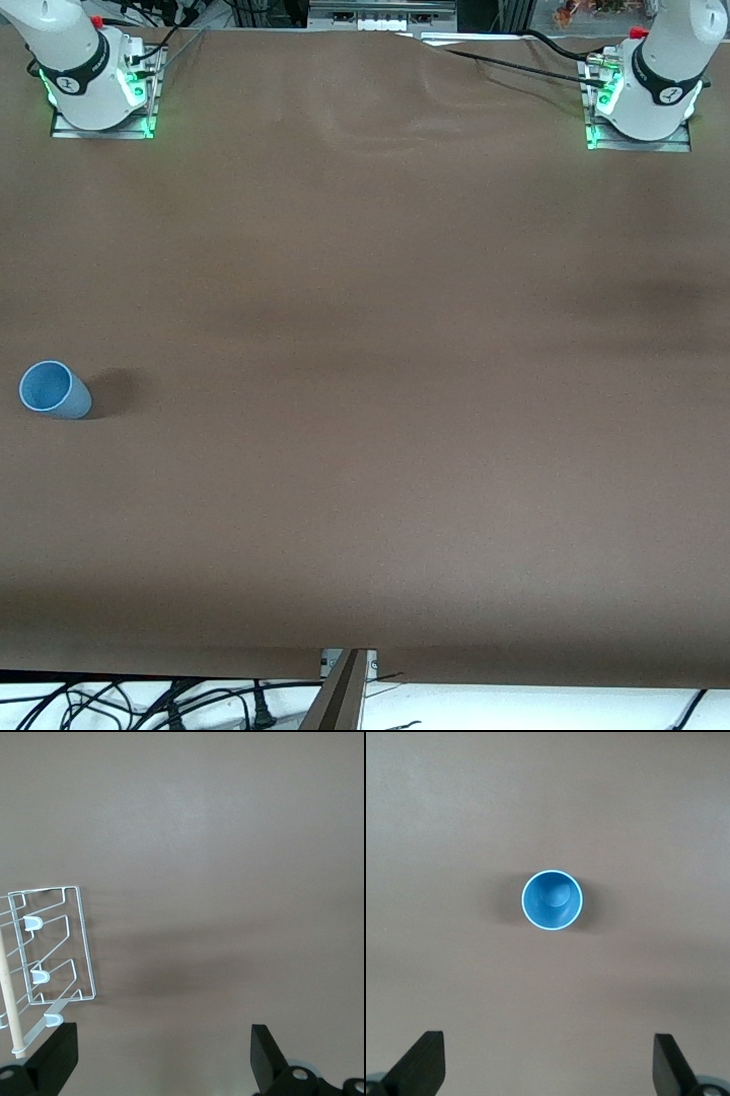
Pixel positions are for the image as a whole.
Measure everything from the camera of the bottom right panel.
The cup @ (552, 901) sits 16.0 in from the gripper's fingertips.
